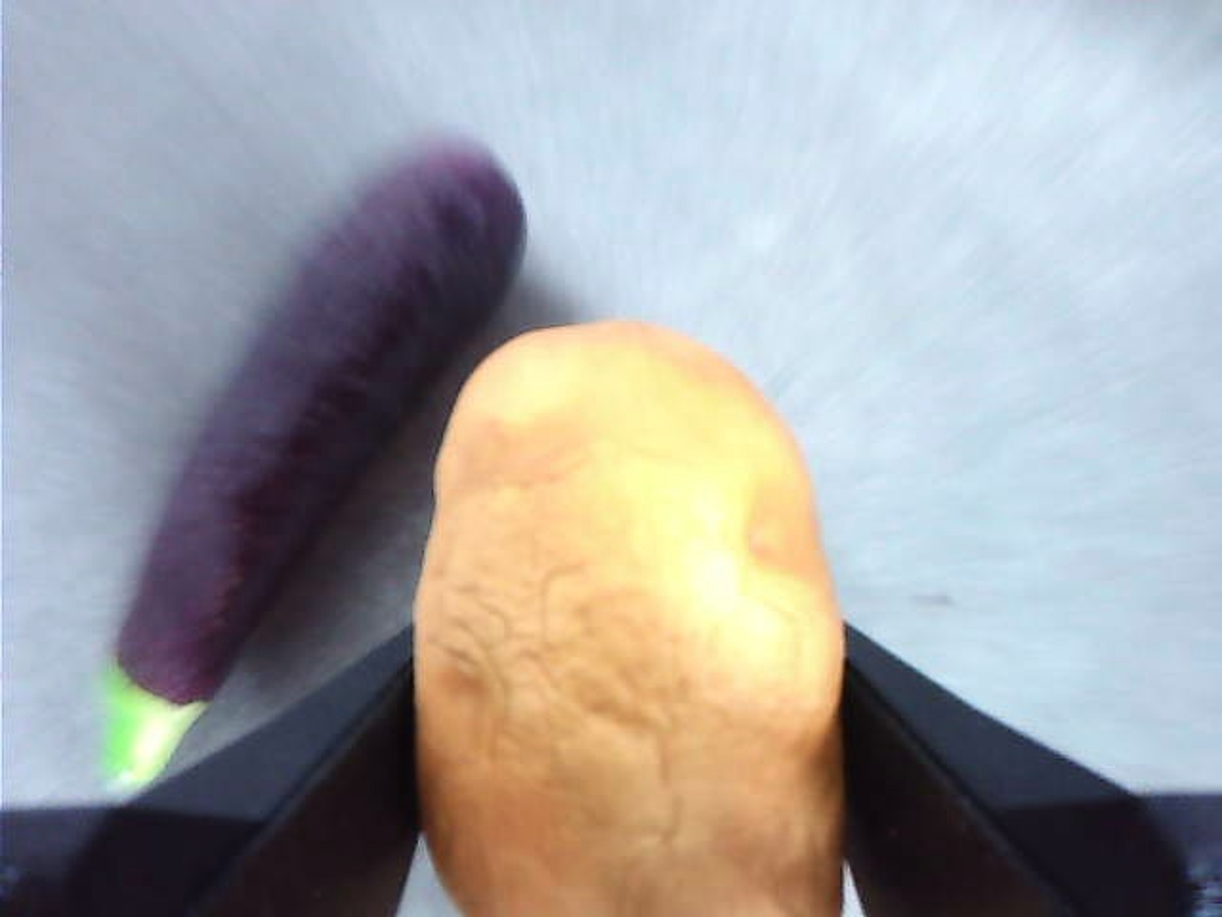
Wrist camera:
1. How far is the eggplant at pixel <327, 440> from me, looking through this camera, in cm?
20.0 cm.
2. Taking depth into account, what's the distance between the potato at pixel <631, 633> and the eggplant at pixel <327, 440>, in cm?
13.6 cm.
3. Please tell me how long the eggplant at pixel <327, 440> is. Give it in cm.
14.7 cm.
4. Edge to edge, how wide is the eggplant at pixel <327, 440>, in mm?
37 mm.
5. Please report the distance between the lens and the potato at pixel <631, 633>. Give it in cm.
8.5 cm.
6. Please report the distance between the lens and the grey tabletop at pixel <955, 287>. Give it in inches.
9.1 in.
